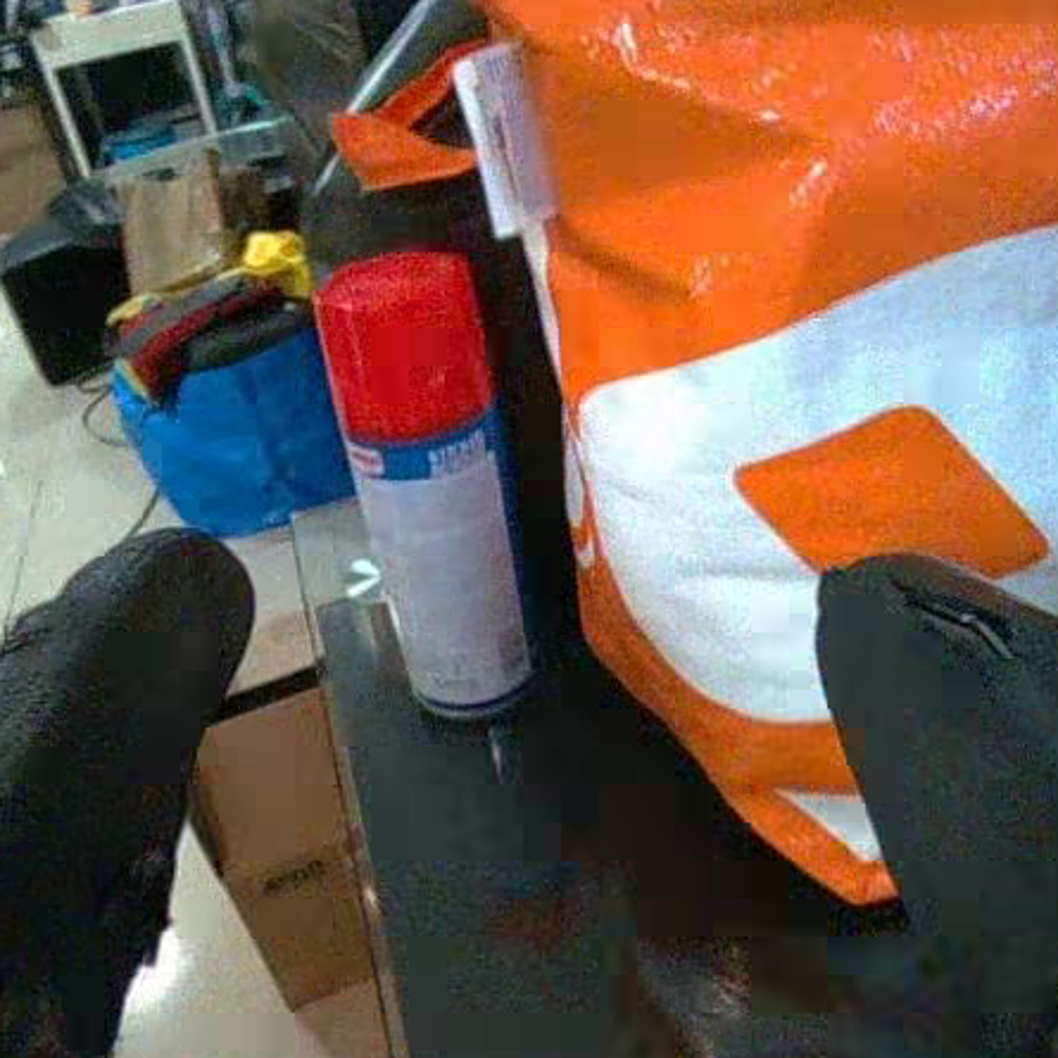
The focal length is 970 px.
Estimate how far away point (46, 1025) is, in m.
0.065
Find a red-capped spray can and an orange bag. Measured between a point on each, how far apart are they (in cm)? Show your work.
Red-capped spray can: pixel (402, 329), depth ≈ 32.5 cm
Orange bag: pixel (871, 262), depth ≈ 22.5 cm
Difference across the image ≈ 11.4 cm
Depth difference = 32.5 - 22.5 = 10.0 cm
Distance = sqrt(difference across the image^2 + depth difference^2) = sqrt(11.4^2 + 10.0^2) = 15.2 cm
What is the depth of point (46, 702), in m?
0.069
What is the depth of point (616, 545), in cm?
30.5
